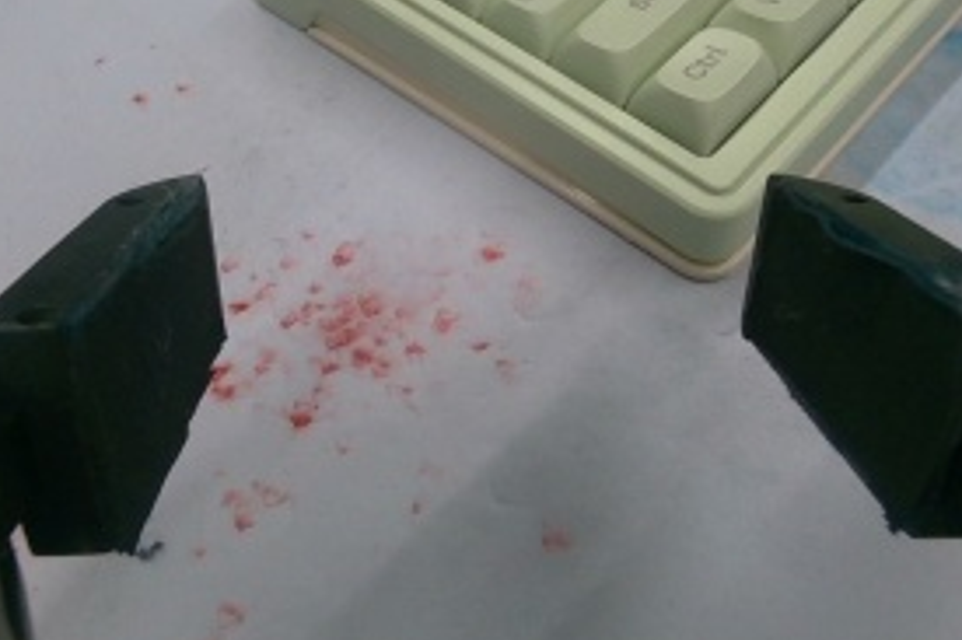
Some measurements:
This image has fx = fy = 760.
The Ctrl key near (715, 82) lies at roughly 133 mm from the camera.
The physical width of the Ctrl key near (715, 82) comes out to 22 mm.
